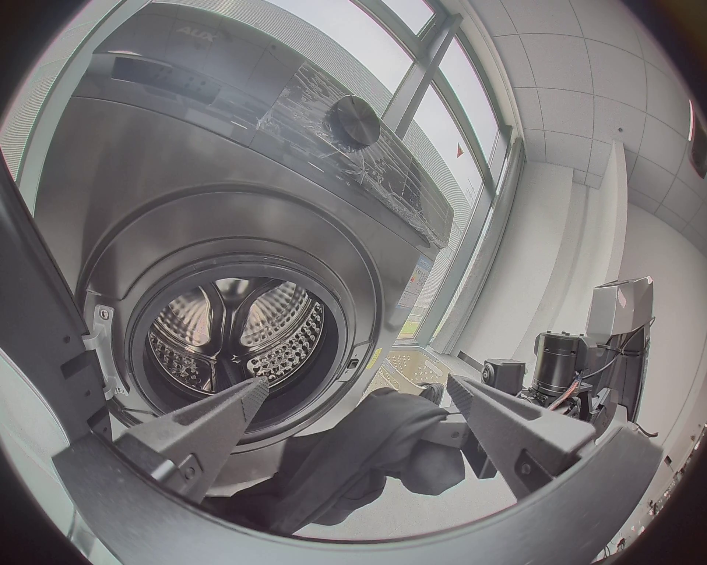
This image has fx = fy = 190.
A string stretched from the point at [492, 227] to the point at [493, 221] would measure 0.08 m.
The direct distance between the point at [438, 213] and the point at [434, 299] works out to 1.73 m.
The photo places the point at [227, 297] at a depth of 0.43 m.
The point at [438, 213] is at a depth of 0.32 m.
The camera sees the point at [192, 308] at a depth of 0.38 m.
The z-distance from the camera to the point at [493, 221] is 1.73 m.
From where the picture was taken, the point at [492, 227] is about 1.75 m away.
